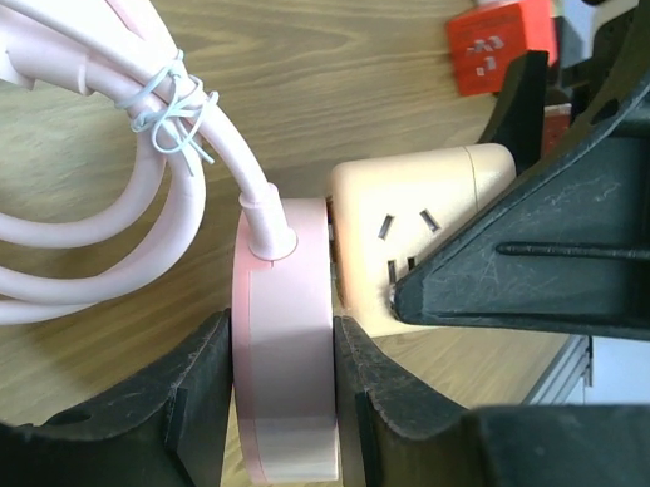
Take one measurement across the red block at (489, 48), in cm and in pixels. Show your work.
Actual span: about 8.5 cm
Edge pixels: (452, 60), (555, 29)
Span in pixels = sqrt((555 - 452)^2 + (60 - 29)^2) = 108 px
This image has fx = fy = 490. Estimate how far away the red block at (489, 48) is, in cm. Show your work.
Depth = focal length * actual span / span in pixels = 490 * 8.5 / 108 = 38.6 cm
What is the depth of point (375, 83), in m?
0.321
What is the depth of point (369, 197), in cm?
14.6
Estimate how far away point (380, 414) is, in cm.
7.3
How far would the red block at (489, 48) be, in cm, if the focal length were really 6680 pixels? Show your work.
Depth = focal length * actual span / span in pixels = 6680 * 8.5 / 108 = 525.7 cm
